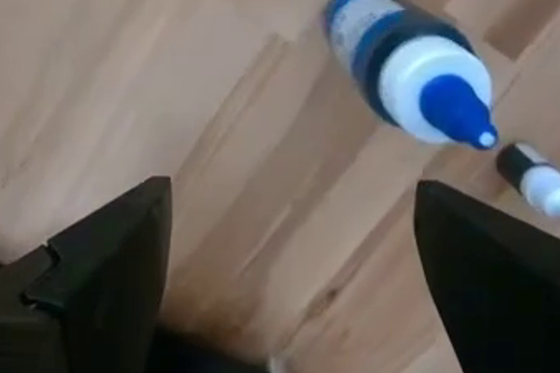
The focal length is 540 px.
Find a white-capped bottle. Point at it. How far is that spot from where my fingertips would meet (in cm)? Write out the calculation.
Where the fingertips would meet: at (304, 207), depth ~ 11.0 cm
White-capped bottle: at (527, 173), depth ~ 23.5 cm
Forward = object depth - fingertip depth = 23.5 - 11.0 = 12.5 cm
Right of the fingertips ~ 11.0 cm
Down from the fingertips ~ 0.7 cm
Total distance = sqrt(forward**2 + right**2 + down**2) = sqrt(12.5**2 + 11.0**2 + 0.7**2) = 16.7 cm
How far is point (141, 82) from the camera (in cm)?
23.9
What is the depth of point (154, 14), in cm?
22.8
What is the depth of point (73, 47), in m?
0.232
